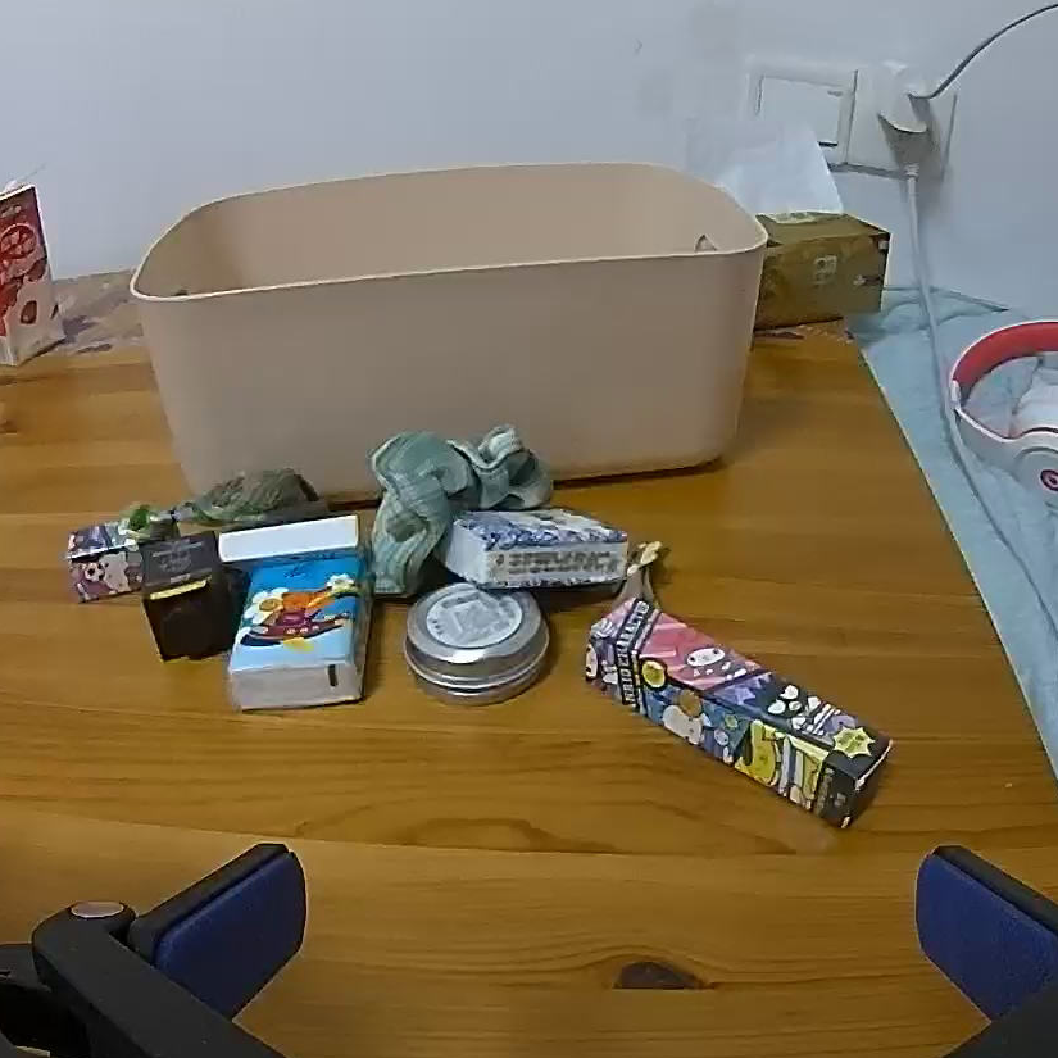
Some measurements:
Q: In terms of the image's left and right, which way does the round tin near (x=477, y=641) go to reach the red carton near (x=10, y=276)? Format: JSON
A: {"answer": "left"}
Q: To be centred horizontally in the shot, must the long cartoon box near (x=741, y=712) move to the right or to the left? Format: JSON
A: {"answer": "left"}
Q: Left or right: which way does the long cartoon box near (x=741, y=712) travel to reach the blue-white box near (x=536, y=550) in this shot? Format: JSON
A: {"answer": "left"}
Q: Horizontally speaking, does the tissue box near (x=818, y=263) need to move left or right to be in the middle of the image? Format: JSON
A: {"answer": "left"}
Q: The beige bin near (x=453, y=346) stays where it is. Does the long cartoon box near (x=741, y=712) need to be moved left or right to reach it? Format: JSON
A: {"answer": "left"}
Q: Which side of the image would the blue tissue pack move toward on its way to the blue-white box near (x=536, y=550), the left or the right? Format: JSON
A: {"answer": "right"}
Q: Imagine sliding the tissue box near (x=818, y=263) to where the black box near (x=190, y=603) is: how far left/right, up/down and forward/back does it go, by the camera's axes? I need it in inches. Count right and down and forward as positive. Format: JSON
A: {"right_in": -11.7, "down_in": 9.3, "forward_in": -10.5}
